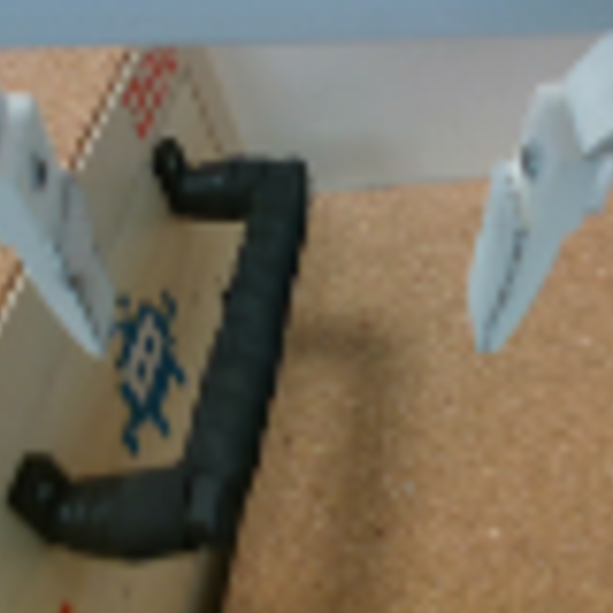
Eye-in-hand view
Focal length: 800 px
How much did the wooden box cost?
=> I can't tell its price from the photo.
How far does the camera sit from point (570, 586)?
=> 388 millimetres
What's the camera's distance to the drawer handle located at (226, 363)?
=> 328 millimetres
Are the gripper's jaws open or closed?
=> The gripper is open, with its two fingers spread wide apart.
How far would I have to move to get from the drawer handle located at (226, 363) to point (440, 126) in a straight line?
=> 323 millimetres
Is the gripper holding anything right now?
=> No, it doesn't appear to be holding anything between its fingers.
